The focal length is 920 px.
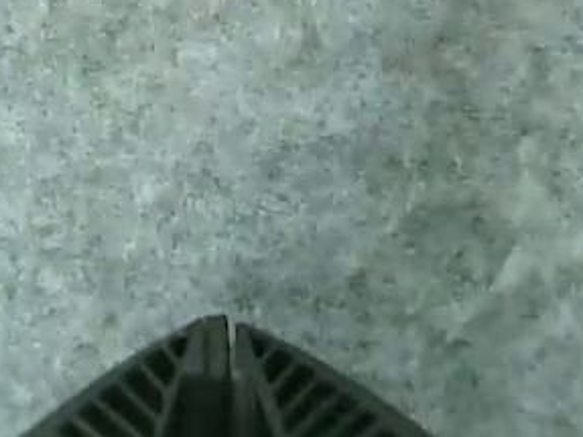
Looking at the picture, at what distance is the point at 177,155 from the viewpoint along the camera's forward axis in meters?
0.167

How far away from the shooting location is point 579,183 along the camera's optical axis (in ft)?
0.562

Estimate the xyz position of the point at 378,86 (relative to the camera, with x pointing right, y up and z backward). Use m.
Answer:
(0.017, 0.025, -0.174)

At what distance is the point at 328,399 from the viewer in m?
0.117

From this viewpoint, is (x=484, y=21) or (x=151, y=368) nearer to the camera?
(x=151, y=368)

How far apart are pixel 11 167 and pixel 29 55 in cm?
2.2

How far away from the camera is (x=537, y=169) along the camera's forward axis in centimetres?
17.2

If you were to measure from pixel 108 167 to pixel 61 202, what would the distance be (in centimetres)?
1.0

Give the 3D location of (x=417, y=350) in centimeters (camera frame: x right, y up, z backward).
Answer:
(2.2, -2.3, -16.1)

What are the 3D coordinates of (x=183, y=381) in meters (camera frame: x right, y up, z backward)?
(-0.014, -0.021, -0.121)

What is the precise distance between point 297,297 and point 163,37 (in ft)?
0.183

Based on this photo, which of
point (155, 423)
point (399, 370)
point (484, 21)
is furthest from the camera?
point (484, 21)

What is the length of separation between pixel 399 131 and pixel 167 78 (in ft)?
0.146

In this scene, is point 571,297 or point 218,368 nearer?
point 218,368

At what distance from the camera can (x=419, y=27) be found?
0.178 meters

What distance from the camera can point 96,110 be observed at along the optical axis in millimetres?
168

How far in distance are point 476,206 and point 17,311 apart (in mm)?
84

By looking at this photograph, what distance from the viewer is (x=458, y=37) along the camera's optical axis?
17.8 cm

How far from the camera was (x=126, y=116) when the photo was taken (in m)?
0.168

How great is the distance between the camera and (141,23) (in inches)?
6.84

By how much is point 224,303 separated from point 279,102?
0.039 meters

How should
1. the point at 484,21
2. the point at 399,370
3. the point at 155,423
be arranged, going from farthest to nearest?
the point at 484,21 → the point at 399,370 → the point at 155,423
